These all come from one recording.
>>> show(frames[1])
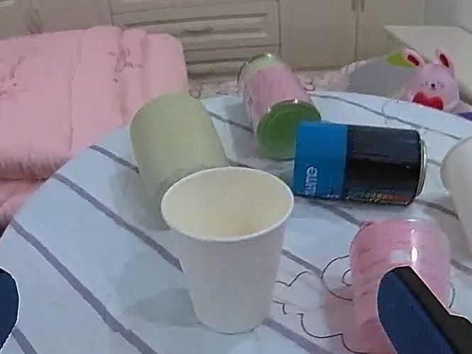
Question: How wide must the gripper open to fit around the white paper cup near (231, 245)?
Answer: approximately 6.0 cm

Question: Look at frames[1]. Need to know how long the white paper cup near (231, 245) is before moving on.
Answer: approximately 10.1 cm

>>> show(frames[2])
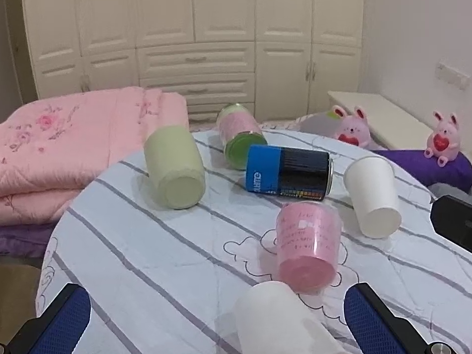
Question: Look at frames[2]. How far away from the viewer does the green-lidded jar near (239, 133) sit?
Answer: approximately 43.7 cm

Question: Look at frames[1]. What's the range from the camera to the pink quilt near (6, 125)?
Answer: approximately 89.6 cm

